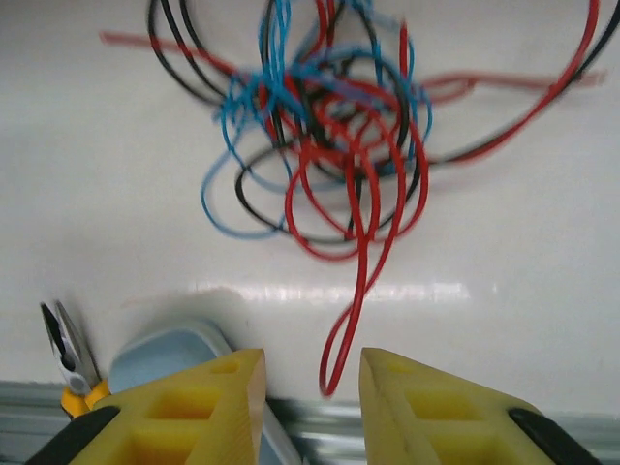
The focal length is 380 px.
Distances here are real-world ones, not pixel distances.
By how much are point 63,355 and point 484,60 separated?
0.308 metres

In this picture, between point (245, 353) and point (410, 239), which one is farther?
point (410, 239)

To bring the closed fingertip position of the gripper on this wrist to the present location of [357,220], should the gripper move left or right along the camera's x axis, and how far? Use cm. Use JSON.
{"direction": "right", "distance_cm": 2.3}

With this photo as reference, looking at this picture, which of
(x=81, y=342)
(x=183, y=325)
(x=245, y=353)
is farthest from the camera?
(x=81, y=342)

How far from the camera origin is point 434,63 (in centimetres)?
18.7

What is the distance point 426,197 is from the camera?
0.186 metres

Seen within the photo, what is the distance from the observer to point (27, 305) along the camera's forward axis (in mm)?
264

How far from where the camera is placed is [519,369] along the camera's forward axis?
21.9cm

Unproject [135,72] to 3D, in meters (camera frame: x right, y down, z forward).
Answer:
(-0.097, -0.090, 0.212)

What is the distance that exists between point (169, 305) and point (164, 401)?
189mm

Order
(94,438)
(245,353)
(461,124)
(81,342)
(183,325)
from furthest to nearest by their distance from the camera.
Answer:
1. (81,342)
2. (183,325)
3. (461,124)
4. (245,353)
5. (94,438)

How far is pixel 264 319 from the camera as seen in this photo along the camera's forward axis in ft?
0.778

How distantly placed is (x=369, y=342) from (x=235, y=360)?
0.161 metres

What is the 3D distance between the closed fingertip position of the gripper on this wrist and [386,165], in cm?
11.4

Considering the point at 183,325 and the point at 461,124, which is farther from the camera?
the point at 183,325

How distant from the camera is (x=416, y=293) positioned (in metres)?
0.218

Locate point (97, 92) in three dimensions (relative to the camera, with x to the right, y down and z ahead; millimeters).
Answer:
(-122, -81, 218)

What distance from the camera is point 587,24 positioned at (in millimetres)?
173

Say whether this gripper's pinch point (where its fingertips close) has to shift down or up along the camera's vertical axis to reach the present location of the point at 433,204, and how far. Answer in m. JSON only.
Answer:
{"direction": "up", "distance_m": 0.048}

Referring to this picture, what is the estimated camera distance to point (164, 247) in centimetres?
23.6

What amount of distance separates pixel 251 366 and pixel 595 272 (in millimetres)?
204

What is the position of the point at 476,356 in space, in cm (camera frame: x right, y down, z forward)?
(9.8, 7.2, 22.2)

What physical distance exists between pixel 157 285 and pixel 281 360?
0.093 metres

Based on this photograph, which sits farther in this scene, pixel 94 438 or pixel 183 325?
pixel 183 325

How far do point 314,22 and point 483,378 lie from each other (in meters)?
0.220

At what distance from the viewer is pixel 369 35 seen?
0.186 m

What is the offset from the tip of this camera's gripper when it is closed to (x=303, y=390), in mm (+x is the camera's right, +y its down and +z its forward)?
(-4, 69, 152)
